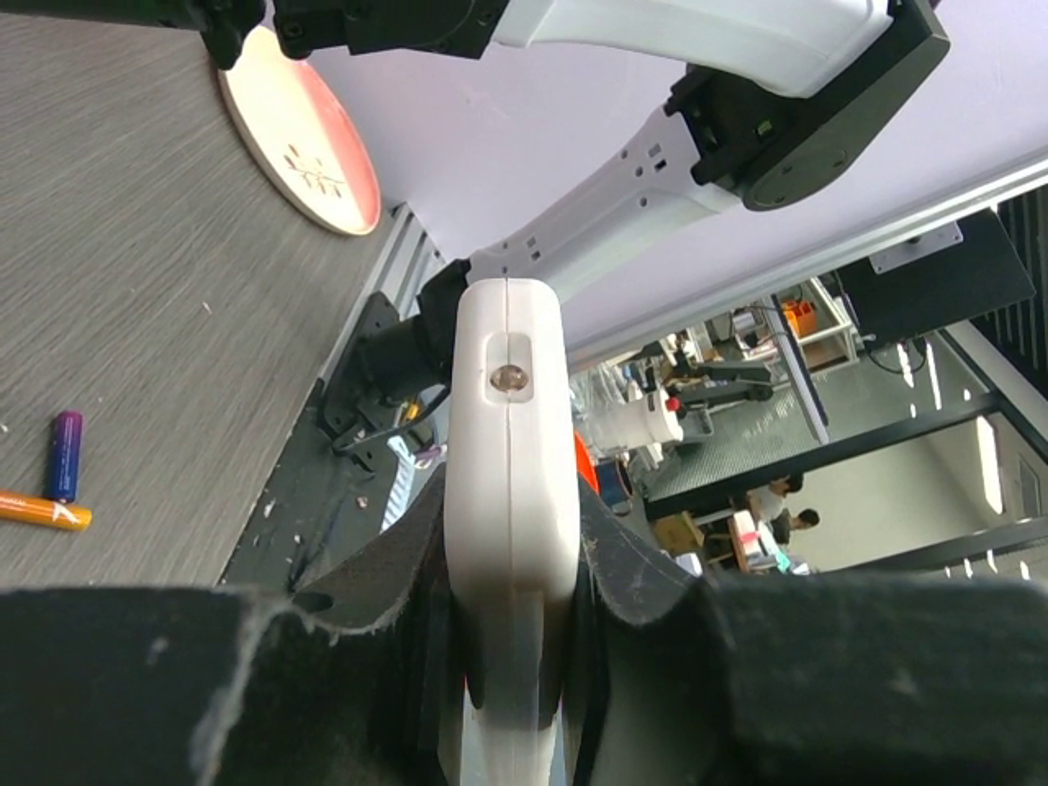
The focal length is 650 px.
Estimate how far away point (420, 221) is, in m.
0.82
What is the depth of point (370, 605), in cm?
7.2
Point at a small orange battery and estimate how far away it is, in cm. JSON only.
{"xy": [23, 508], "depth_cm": 26.5}
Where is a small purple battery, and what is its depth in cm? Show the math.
Location: (63, 482)
Endpoints: (61, 501), (69, 411)
Size in the image = √((69 − 61)² + (501 − 411)²) = 90 px
Actual size ≈ 4.3 cm
Depth = focal length × actual size ÷ size in the image = 650 × 4.3 ÷ 90 = 31.1 cm
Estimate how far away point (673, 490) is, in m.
4.68
